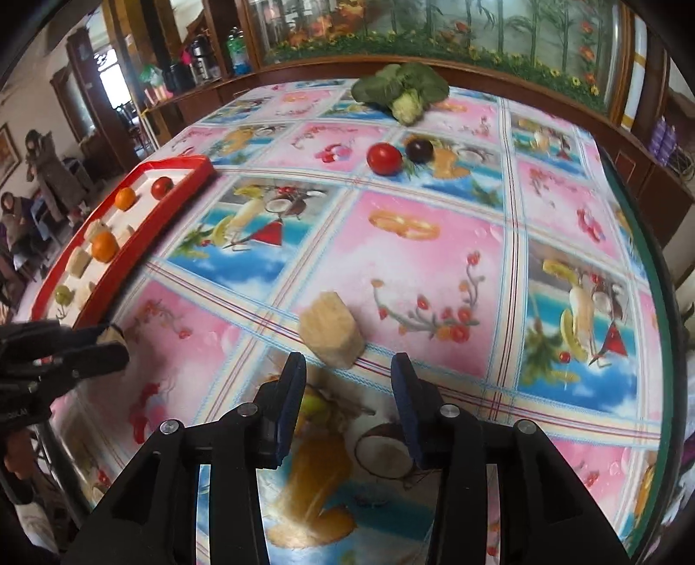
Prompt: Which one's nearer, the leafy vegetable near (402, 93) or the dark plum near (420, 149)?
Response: The closer one is the dark plum.

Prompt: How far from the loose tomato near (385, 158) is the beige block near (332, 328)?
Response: ~17 cm

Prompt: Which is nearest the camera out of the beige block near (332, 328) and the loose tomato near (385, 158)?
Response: The beige block.

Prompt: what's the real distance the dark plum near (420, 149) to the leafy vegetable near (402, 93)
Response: The distance is about 13 cm.

